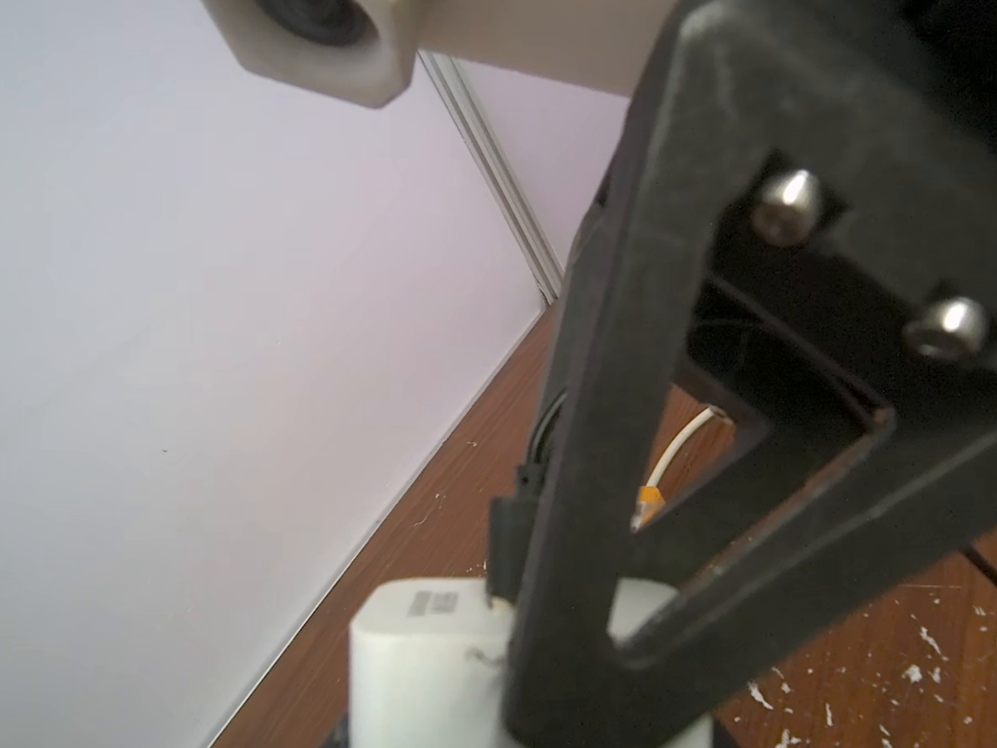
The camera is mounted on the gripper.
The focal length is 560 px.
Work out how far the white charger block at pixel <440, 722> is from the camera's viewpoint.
6.5 cm
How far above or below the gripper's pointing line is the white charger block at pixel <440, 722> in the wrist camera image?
2.9 cm up
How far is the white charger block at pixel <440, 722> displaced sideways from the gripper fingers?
1.0 cm to the left
